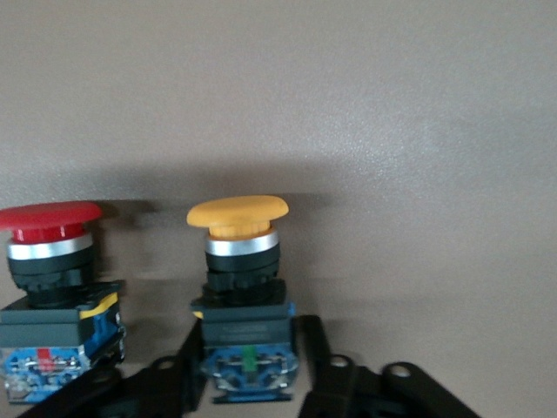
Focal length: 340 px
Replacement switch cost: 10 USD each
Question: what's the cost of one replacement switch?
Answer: A replacement switch costs 10 USD.

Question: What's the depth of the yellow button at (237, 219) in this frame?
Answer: 12.4 centimeters

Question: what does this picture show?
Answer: A wrist-camera view of a red and a yellow mushroom-head push button on a plain greyish surface, with black gripper parts at the bottom.

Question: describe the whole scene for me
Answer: Two mushroom-head push buttons, one red and one yellow, lie on their sides on a plain grey-beige surface. Each has a silver collar, a black body and a blue translucent block at its base. Black gripper fingers come in from the bottom edge, and the red button is cut off at the left.

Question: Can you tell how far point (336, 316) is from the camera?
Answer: 15.6 centimeters

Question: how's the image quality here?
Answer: It's a bit soft and grainy, with muted lighting and a faint sheen on the surface.

